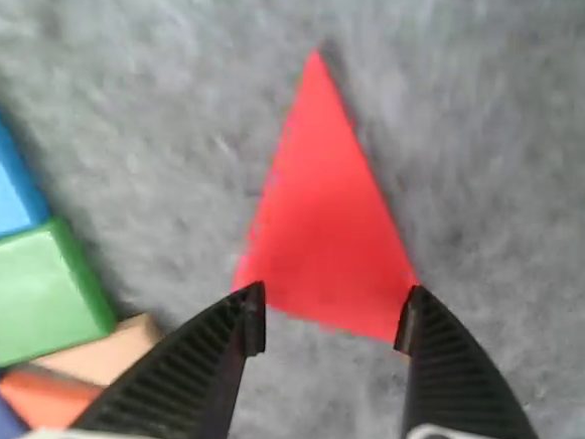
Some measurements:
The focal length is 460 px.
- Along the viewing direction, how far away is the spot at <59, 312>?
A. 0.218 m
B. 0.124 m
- B. 0.124 m
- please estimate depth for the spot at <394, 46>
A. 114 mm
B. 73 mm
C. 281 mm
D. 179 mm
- A. 114 mm
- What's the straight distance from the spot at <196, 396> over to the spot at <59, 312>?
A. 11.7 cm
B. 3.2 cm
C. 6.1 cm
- C. 6.1 cm
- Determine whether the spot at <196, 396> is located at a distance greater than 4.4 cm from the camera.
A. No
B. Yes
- B. Yes
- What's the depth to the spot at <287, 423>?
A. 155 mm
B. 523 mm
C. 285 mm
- A. 155 mm
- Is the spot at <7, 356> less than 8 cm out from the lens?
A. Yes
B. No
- B. No
